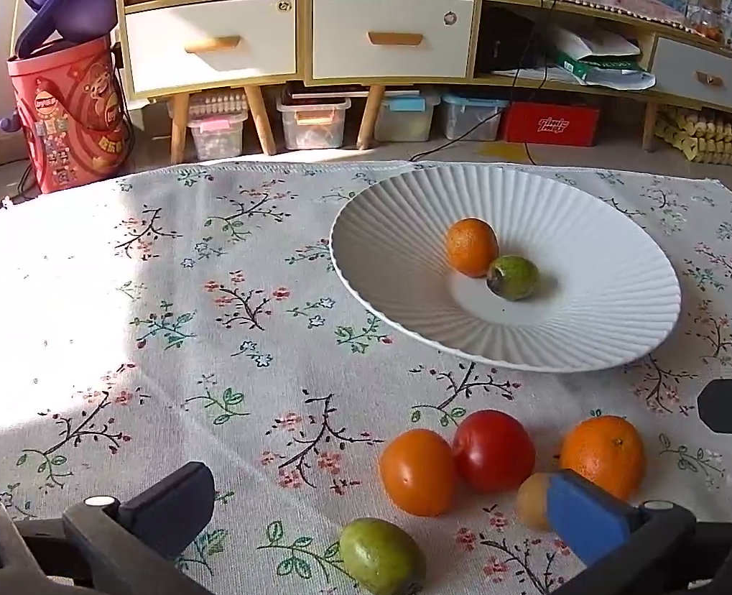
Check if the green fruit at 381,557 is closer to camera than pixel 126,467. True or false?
True
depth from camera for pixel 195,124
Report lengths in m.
1.176 m
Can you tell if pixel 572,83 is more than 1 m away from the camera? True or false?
True
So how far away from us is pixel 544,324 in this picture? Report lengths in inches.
12.0 in
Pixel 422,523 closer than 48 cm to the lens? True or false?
True
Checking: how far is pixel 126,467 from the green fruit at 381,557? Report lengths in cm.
12.9 cm
